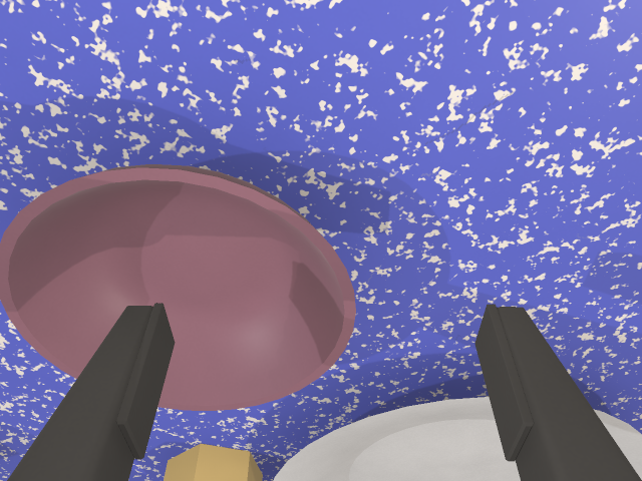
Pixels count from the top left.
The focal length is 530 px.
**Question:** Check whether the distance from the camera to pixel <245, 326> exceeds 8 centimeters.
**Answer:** yes

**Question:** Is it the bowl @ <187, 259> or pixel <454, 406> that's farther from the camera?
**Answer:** pixel <454, 406>

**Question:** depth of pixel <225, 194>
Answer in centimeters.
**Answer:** 13.7 centimeters

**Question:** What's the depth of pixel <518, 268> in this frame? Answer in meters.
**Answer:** 0.163 meters

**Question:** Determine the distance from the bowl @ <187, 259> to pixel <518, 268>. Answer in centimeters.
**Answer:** 10.1 centimeters

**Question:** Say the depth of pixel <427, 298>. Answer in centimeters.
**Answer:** 17.1 centimeters

